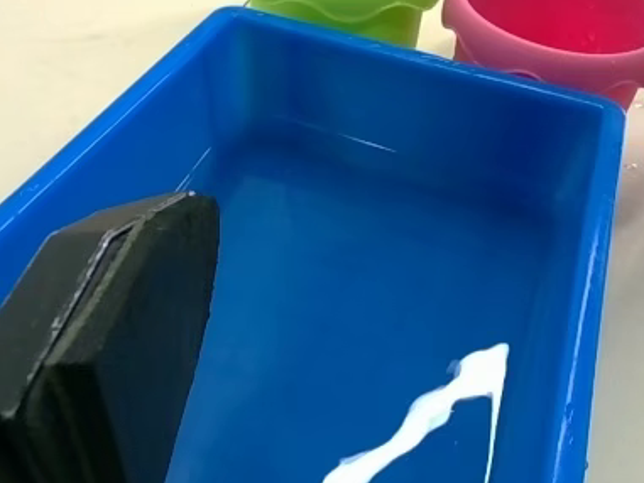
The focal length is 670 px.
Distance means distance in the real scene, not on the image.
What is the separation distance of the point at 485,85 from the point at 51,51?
277mm

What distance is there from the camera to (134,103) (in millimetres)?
250

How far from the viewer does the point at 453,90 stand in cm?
28.8

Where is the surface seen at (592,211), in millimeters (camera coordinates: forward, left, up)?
(216, -91, 10)

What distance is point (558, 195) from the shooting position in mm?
290

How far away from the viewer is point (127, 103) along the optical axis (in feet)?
0.821

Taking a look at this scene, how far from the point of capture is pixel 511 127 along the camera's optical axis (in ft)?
0.939

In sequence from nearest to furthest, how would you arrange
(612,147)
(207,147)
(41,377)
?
(41,377), (612,147), (207,147)

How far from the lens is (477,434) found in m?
0.220

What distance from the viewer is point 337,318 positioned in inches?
10.25

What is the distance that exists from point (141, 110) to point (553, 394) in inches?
7.06

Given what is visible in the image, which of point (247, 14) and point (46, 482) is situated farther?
point (247, 14)

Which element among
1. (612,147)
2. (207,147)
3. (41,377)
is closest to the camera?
(41,377)

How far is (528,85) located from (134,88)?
0.159m

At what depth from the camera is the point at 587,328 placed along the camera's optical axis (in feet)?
0.530

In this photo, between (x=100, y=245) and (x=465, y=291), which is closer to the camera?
(x=100, y=245)

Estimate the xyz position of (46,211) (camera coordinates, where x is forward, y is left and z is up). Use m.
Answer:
(0.218, 0.085, 0.009)

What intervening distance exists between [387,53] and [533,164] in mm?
81

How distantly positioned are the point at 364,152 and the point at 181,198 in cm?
23.8

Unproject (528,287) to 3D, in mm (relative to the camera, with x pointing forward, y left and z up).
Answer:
(273, -87, -20)

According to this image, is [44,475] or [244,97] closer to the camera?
[44,475]

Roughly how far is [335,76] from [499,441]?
17.6 cm

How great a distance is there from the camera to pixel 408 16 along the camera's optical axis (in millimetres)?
328
